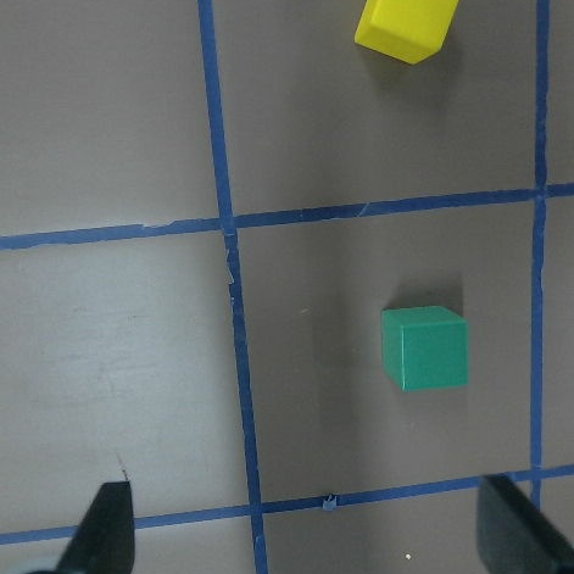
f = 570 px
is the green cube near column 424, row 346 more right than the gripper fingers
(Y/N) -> Y
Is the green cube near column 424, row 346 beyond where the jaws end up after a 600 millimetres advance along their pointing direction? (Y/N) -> N
